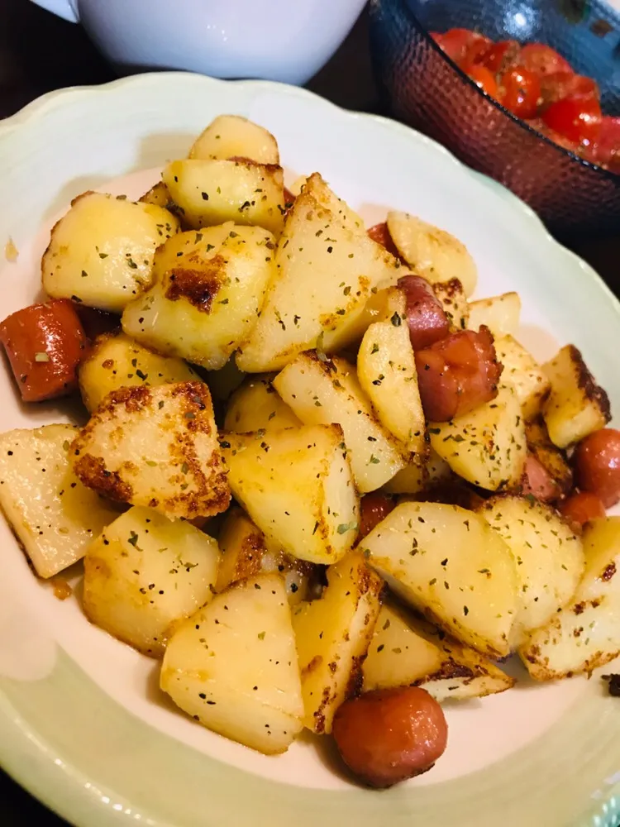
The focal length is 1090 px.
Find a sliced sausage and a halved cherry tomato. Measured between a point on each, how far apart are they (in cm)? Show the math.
Sliced sausage: at (390, 734), depth ≈ 23.4 cm
Halved cherry tomato: at (575, 119), depth ≈ 39.7 cm
Gap in the image plane ≈ 19.2 cm
Depth gap = 39.7 - 23.4 = 16.3 cm
Distance = √(gap in the image plane² + depth gap²) = √(19.2² + 16.3²) = 25.2 cm
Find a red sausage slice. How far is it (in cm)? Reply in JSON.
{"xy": [458, 374], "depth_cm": 27.4}
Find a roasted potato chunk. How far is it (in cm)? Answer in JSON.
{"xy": [317, 282], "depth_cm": 26.5}
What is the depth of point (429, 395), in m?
0.28
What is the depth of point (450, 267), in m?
0.33
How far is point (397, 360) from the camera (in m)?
0.27
